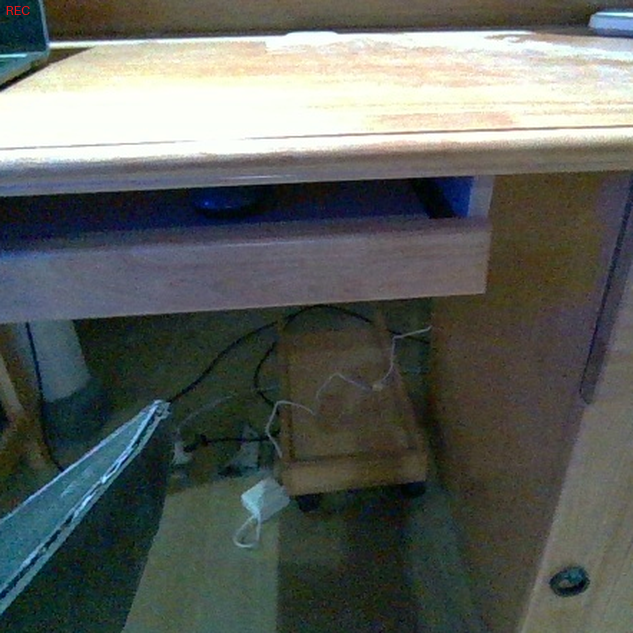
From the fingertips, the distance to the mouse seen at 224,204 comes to 28 cm.
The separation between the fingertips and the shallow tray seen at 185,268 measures 27 cm.
